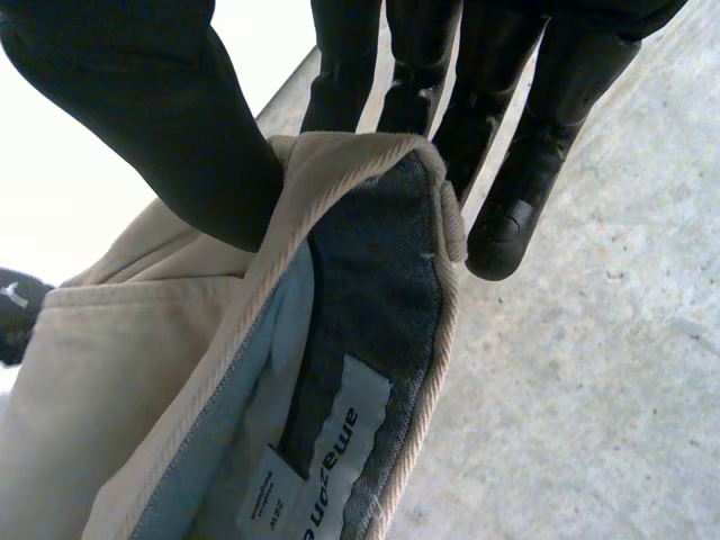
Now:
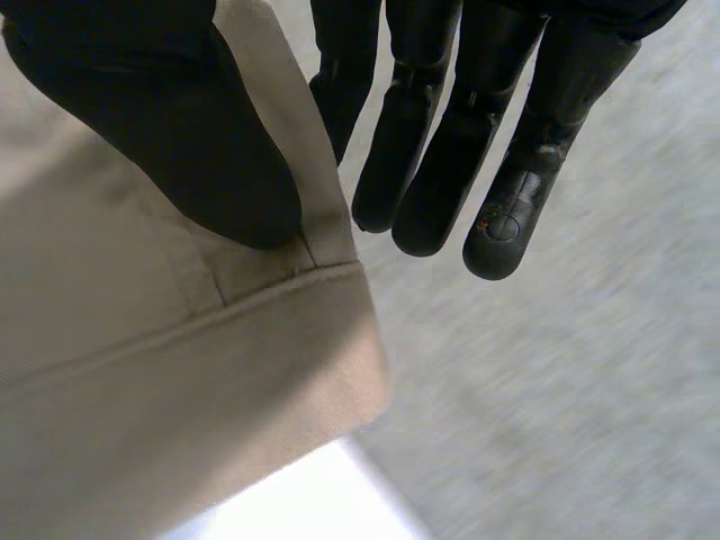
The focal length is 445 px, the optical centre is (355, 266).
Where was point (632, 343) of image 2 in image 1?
[640, 493]
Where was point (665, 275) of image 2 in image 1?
[655, 433]
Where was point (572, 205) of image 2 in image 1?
[570, 379]
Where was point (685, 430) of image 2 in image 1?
out of view
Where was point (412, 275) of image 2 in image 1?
[453, 439]
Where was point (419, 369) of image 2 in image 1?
[468, 518]
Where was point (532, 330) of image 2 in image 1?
[555, 483]
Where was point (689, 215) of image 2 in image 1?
[664, 383]
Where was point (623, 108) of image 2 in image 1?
[597, 302]
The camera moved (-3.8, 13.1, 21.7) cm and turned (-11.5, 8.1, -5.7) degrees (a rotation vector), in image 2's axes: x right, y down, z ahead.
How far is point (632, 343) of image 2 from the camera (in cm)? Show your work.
Same point in image 1: (640, 493)
Lens distortion: small
Corrected for the turn = (640, 493) rotated by (11.5, -8.1, 5.7) degrees = (525, 398)
Disparity in x = 525 - 632 = -107 px
Pixels from centre = 525 - 355 = 170 px
Depth = (focal length · move right - pixels from centre · move ahead) / disparity = (445 · (-3.8) - 170 · 21.7) / (-107) = (-1691 - 3689) / (-107) = -5380 / (-107) = 50.3 cm
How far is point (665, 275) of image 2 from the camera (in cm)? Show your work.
Same point in image 1: (655, 433)
Lens distortion: small
Corrected for the turn = (655, 433) rotated by (11.5, -8.1, 5.7) degrees = (547, 351)
Disparity in x = 547 - 665 = -118 px
Pixels from centre = 547 - 355 = 192 px
Depth = (focal length · move right - pixels from centre · move ahead) / disparity = (445 · (-3.8) - 192 · 21.7) / (-118) = (-1691 - 4166.4) / (-118) = -5857.4 / (-118) = 49.6 cm
